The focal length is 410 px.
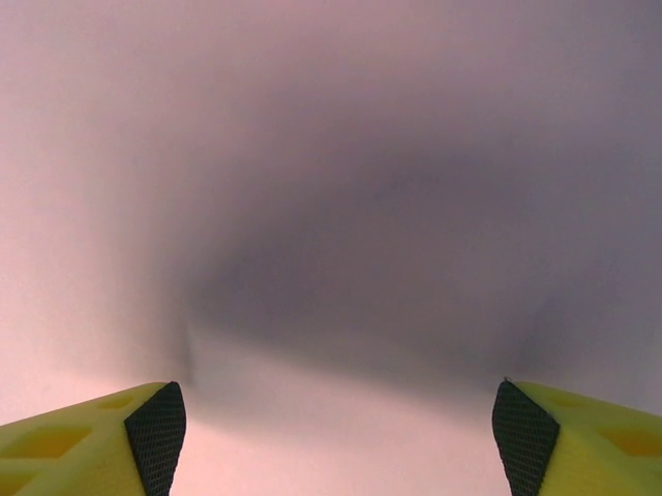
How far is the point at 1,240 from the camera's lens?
9.7 centimetres

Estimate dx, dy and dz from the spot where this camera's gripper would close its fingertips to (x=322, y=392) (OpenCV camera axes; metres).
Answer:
(-0.004, 0.001, 0.010)

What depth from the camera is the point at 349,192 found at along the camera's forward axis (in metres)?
0.09

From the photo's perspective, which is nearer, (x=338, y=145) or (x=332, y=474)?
(x=338, y=145)

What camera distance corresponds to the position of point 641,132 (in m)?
0.09

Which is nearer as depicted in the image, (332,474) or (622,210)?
(622,210)

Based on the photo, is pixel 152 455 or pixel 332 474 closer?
pixel 152 455

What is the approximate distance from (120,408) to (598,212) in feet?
0.35

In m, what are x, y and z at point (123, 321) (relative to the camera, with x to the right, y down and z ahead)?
(-0.053, 0.018, 0.101)

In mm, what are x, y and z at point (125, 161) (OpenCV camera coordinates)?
(-47, -21, 91)

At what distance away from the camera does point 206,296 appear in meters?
0.10

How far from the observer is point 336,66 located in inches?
3.33

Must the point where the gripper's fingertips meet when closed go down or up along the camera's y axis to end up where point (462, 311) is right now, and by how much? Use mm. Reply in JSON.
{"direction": "up", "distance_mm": 20}

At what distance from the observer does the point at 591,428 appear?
0.07 m

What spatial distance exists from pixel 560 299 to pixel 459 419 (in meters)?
0.04

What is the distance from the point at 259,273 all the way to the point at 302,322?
16 mm

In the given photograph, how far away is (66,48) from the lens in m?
0.09

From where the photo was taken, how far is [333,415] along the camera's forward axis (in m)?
0.10

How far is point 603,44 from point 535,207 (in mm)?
35

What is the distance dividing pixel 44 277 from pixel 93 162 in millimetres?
32

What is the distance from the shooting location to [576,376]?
0.10m

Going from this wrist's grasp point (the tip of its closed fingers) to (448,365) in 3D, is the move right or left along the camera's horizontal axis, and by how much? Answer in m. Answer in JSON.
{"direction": "right", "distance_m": 0.027}

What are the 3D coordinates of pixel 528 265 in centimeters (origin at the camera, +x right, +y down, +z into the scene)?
(4.5, 0.3, 9.3)

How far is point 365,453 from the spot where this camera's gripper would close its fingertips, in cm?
2.5
